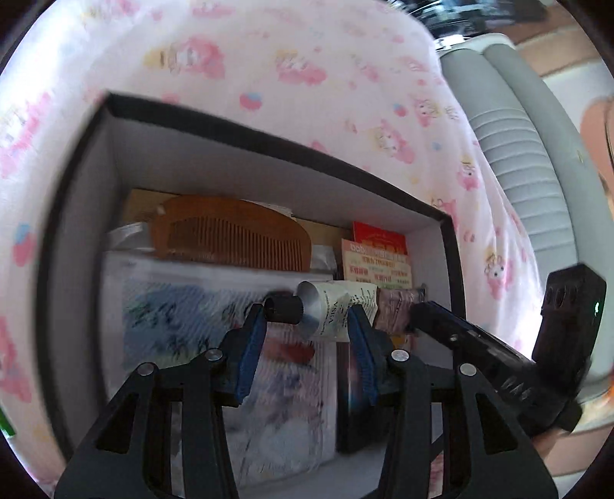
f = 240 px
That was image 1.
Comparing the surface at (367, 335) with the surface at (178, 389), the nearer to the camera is the surface at (178, 389).
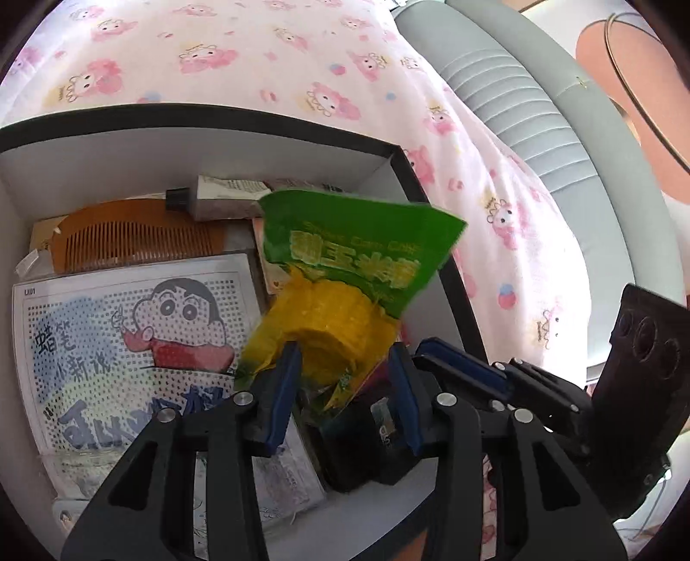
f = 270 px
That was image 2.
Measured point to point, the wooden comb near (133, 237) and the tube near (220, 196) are 56 mm apart.
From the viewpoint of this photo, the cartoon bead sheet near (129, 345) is 96 mm away.
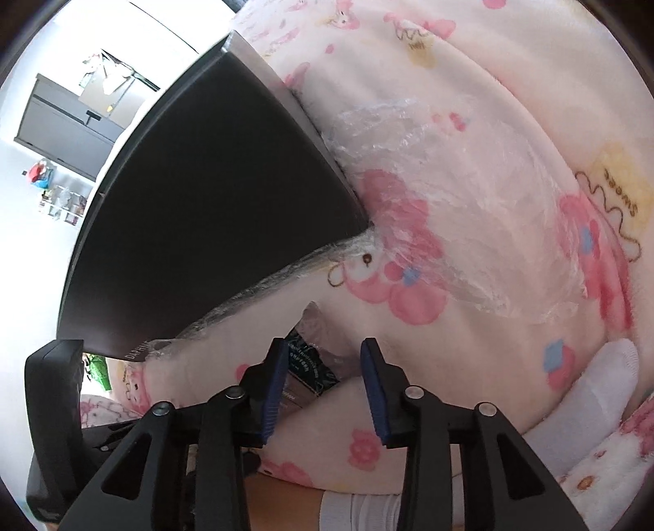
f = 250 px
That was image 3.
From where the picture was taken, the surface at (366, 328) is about 129 mm away.
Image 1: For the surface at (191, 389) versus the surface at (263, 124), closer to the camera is the surface at (191, 389).
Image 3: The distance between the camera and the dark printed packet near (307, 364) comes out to 125 mm.
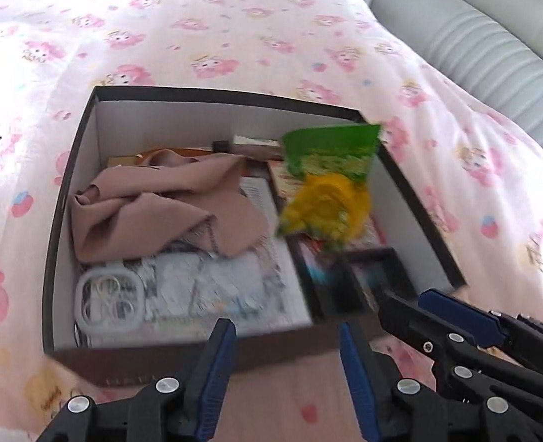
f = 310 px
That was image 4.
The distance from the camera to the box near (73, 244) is 185 mm.
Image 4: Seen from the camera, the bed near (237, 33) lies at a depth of 525 mm.
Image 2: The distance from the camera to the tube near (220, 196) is 132 mm.
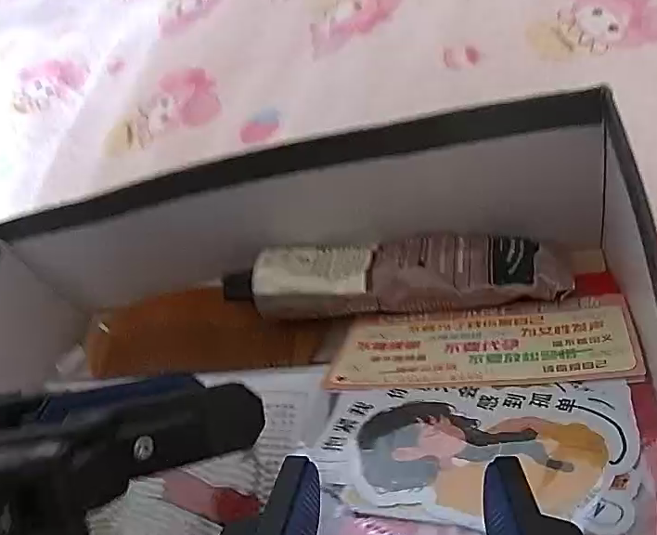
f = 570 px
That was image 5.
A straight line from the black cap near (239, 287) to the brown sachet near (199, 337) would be 35 mm long.
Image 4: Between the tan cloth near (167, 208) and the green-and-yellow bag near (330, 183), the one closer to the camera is the tan cloth.
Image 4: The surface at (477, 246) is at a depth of 337 mm.
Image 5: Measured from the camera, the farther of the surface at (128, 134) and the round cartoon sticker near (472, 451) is the surface at (128, 134).
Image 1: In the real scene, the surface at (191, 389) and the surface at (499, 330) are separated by 510 mm, point to point.
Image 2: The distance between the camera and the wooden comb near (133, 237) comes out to 112 mm.
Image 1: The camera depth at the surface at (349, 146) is 273 mm.
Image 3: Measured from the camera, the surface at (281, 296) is 155 mm away.
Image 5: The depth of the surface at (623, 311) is 190 mm.
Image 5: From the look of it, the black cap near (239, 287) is 259 mm from the camera.
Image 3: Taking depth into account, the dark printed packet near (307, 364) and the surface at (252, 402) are 51 mm apart.
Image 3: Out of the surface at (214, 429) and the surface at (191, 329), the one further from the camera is the surface at (191, 329).
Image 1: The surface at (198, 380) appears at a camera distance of 65 mm.
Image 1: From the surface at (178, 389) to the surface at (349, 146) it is 295 mm.
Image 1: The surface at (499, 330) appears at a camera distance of 331 mm.
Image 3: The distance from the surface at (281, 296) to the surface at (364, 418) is 87 mm.
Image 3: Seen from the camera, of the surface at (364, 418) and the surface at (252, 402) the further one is the surface at (364, 418).
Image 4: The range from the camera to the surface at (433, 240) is 259 mm.
